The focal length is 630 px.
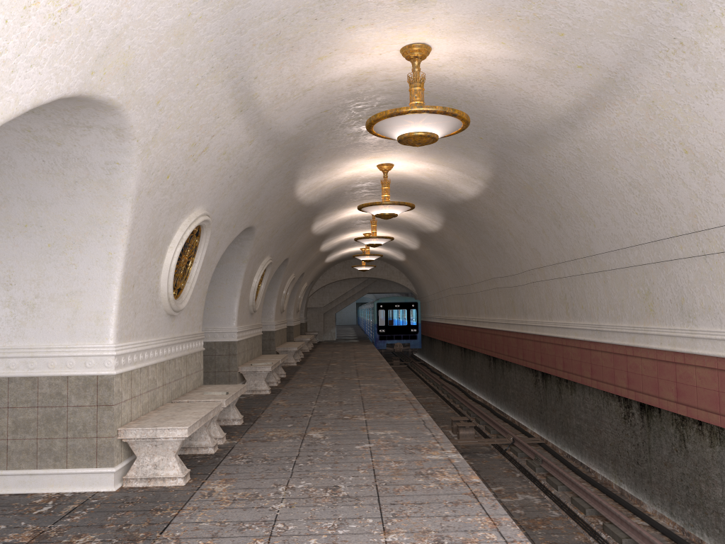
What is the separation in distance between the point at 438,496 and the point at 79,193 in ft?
12.3

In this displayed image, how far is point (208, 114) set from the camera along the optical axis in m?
5.46

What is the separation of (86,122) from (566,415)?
29.3 feet

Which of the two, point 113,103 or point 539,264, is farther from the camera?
point 539,264

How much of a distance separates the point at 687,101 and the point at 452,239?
10.8 m

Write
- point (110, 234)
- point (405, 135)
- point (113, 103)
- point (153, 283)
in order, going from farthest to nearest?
point (153, 283) → point (405, 135) → point (110, 234) → point (113, 103)

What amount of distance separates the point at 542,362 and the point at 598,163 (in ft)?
17.6

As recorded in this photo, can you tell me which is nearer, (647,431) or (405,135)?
(405,135)

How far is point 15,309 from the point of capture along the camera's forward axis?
5.38m

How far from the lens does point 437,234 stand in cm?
1668

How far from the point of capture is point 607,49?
207 inches

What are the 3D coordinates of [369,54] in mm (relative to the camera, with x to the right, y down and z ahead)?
(65, -2110, 6106)

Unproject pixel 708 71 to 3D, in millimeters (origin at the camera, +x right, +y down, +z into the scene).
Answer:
(2588, -1502, 4698)

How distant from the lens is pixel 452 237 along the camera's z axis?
15.7 metres

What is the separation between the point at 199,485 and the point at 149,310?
1.84 metres

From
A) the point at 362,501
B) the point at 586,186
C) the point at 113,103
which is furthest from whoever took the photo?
the point at 586,186

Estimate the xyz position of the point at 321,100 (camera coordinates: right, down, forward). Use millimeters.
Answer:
(-451, -1903, 6960)

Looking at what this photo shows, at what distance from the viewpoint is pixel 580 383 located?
9980 mm

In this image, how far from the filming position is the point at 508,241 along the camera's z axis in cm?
1200

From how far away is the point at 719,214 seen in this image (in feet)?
18.5

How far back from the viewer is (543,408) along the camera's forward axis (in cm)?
1188

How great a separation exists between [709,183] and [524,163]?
127 inches

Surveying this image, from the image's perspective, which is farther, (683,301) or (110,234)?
(683,301)
